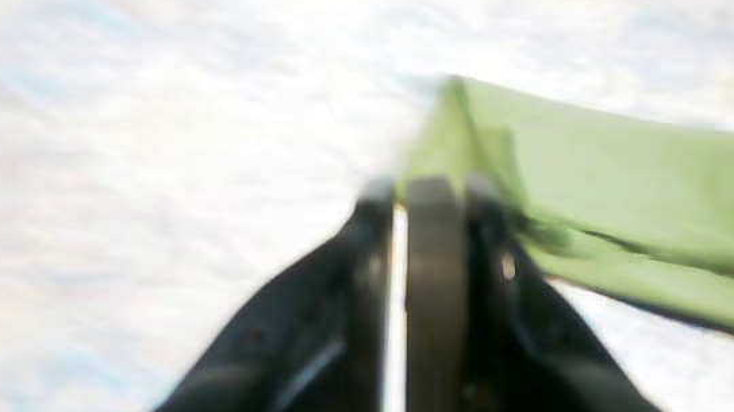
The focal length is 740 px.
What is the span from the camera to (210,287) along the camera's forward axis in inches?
16.26

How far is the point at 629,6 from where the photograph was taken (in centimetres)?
67.8

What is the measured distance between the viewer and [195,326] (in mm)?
397

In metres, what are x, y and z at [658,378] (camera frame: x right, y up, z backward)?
(0.191, -0.113, -0.459)

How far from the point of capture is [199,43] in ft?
1.680

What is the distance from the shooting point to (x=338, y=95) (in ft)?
1.681

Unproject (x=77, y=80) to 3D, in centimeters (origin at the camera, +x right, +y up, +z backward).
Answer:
(-17.5, 7.5, -47.3)

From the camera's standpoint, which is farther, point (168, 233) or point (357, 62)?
point (357, 62)

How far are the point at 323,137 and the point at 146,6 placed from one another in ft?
0.499

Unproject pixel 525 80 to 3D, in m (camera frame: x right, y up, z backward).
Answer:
(0.123, 0.096, -0.570)

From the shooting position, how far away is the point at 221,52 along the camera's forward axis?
511mm

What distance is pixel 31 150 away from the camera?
43.7 cm

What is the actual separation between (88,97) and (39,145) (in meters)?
0.044

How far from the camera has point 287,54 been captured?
0.522 metres

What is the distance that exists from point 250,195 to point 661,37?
43.0 cm

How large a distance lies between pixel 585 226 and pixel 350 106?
0.582ft

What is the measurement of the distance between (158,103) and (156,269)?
118 mm

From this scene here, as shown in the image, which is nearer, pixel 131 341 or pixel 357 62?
pixel 131 341

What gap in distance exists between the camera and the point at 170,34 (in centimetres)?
51.2

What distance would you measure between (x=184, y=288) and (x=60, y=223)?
0.076m
